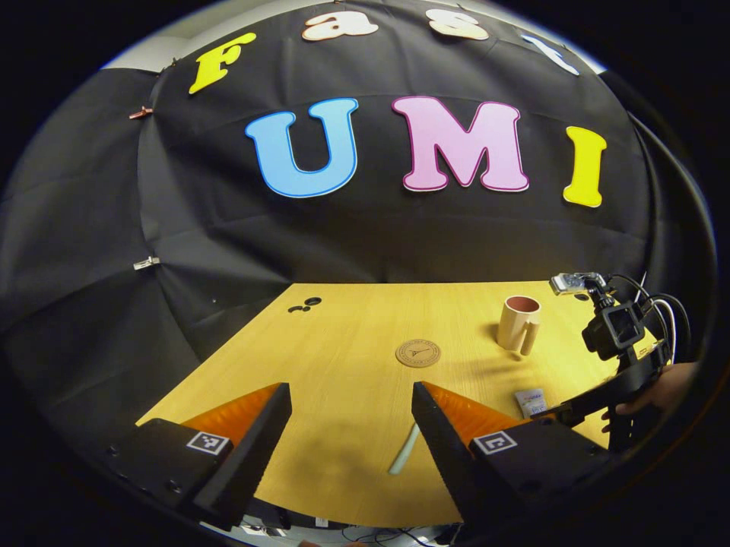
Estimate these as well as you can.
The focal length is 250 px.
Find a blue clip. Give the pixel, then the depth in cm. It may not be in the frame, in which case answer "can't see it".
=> can't see it
